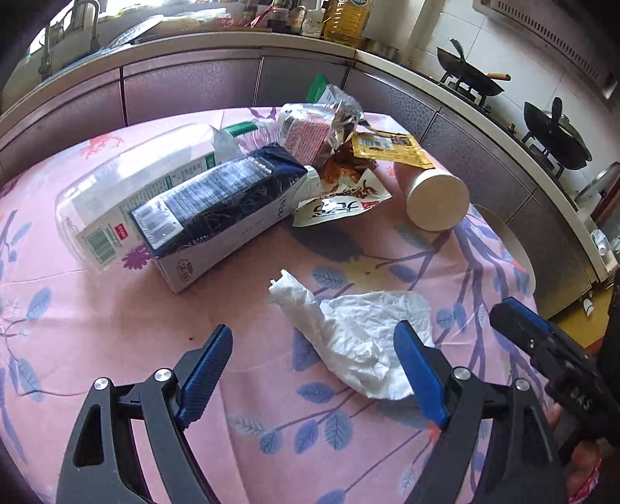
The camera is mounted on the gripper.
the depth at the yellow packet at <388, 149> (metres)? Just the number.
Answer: 0.217
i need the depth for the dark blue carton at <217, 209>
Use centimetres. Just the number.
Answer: 12.2
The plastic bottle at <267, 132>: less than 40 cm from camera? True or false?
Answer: true
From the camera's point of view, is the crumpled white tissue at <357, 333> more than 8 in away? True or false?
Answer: false
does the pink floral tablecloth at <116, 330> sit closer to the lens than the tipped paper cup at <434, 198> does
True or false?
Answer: true
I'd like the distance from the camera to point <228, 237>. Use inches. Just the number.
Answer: 5.6
